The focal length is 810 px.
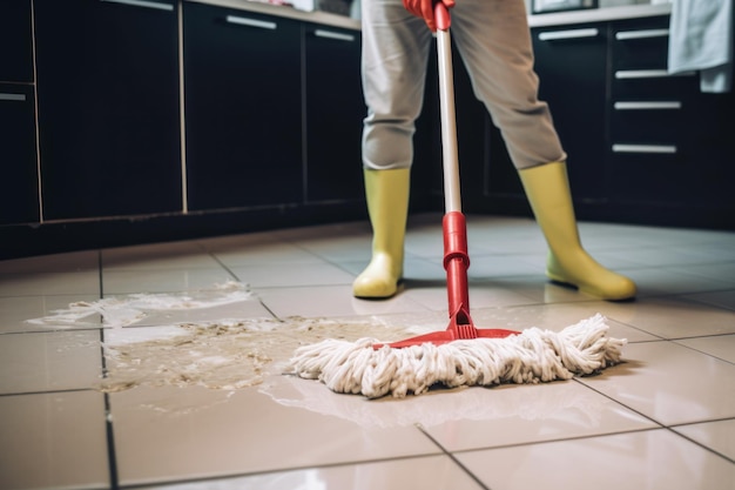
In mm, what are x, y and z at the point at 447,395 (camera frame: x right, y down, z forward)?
(105, 195, 1049)

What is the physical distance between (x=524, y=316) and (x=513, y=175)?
1.95 meters

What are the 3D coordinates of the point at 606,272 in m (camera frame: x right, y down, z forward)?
(0.51, 0.06, 1.72)

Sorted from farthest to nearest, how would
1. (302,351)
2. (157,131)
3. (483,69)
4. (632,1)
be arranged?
(632,1), (157,131), (483,69), (302,351)

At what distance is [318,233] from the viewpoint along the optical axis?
112 inches

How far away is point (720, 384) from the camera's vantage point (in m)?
1.10

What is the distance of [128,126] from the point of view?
7.95 ft

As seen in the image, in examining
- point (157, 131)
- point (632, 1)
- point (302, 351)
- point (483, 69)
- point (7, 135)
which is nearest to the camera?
point (302, 351)

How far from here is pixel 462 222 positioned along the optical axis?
126 cm

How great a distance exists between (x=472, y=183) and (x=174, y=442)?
9.10ft

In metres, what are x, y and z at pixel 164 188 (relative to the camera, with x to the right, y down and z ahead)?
(-0.64, -0.18, 2.54)

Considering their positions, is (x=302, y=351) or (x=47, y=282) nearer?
(x=302, y=351)

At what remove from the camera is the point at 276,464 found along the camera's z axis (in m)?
0.83

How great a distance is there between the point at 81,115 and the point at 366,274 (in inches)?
42.3

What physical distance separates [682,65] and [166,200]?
5.98 feet

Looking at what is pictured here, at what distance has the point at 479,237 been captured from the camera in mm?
2742

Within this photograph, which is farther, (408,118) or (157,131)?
(157,131)

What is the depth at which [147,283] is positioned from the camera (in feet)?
6.03

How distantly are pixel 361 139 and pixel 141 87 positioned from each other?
3.25 ft

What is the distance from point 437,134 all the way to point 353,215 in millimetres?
597

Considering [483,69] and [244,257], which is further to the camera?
[244,257]

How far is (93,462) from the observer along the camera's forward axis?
82cm

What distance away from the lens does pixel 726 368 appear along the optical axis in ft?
3.88
